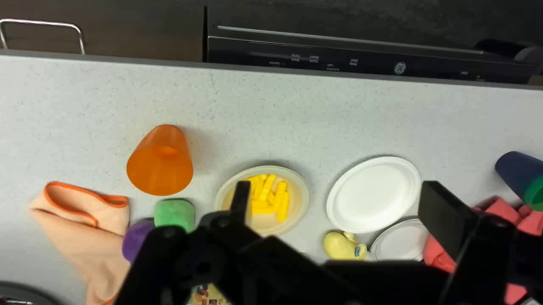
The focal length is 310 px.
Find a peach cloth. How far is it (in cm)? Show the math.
Location: (85, 228)
Endpoints: (62, 253), (130, 211)
Apparent size = √((130 − 62)² + (253 − 211)²) = 80 px
True size ≈ 11.8 cm
Distance from the camera = focal length × true size / apparent size = 310 × 11.8 / 80 = 45.7 cm
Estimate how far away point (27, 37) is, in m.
1.01
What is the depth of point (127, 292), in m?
0.08
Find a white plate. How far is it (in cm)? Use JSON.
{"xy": [374, 194], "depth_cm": 58.0}
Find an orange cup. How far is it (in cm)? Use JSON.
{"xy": [160, 165], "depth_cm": 44.2}
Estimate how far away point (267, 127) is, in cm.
46.8
